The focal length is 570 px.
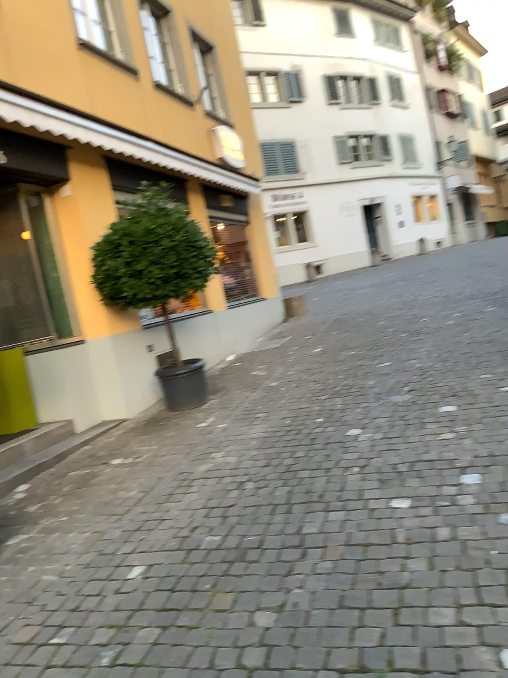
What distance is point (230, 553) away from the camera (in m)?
2.73

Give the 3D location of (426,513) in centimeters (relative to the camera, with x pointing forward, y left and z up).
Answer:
(272, -83, -87)

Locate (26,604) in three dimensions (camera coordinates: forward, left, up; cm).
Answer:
(268, 107, -129)

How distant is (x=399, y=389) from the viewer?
16.1 ft

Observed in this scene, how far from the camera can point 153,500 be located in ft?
11.8

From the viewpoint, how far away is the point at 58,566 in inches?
117

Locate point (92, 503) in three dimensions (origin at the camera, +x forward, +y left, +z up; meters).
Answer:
(3.74, 1.06, -1.13)

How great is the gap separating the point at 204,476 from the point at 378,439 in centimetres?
122

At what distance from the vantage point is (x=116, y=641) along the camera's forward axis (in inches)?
88.7

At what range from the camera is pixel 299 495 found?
10.6 ft

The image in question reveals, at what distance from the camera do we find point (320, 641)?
2.02 meters

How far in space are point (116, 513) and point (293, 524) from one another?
48.1 inches

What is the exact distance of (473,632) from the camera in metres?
1.90

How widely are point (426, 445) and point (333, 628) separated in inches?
68.7

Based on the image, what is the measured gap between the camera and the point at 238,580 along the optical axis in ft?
8.18
